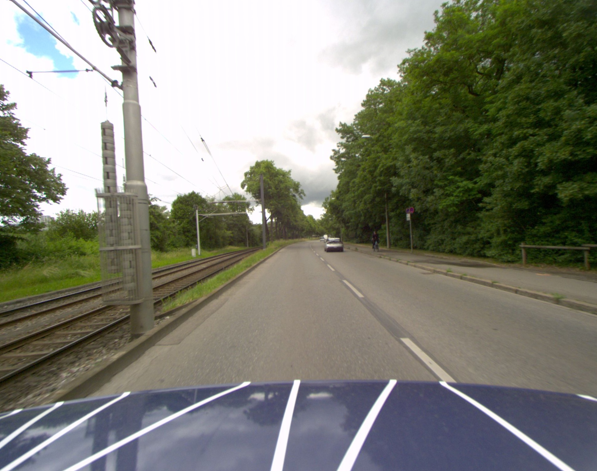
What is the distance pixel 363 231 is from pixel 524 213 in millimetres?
37665

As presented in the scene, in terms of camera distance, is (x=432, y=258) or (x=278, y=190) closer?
(x=432, y=258)

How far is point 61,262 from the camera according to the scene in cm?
1857

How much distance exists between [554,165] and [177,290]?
14.9 metres

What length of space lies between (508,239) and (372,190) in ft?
43.0

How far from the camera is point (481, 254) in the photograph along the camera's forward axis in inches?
517

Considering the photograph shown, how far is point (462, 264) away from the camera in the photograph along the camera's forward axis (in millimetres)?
13837

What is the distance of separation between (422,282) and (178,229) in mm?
45764

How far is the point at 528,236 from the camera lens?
36.8ft

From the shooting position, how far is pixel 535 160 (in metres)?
9.71

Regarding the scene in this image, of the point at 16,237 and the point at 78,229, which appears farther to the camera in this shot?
the point at 78,229

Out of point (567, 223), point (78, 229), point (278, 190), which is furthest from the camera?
point (278, 190)

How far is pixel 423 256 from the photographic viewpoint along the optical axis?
19.1 metres

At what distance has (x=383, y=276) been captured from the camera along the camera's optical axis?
12.4 meters

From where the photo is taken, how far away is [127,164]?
17.3ft

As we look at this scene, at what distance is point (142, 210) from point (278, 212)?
47.2 metres

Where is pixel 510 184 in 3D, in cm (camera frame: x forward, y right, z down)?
(1048, 781, -187)

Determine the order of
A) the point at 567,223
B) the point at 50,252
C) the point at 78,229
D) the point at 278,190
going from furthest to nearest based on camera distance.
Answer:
the point at 278,190 → the point at 78,229 → the point at 50,252 → the point at 567,223

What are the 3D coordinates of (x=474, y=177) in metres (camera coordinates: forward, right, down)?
(13.71, 8.49, -2.79)

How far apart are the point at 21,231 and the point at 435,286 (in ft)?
75.4

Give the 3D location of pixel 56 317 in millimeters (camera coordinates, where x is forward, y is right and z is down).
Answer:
(9290, -7950, 2706)

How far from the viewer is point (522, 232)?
11.3 m

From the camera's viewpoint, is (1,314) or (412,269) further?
(412,269)
